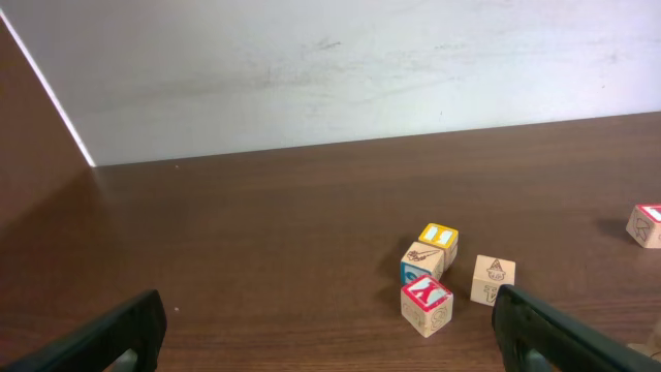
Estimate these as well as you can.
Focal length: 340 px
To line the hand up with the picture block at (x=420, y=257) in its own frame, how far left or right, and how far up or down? Go 8.0 cm to the right and 11.7 cm down.
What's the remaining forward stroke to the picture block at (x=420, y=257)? About 17.1 cm.
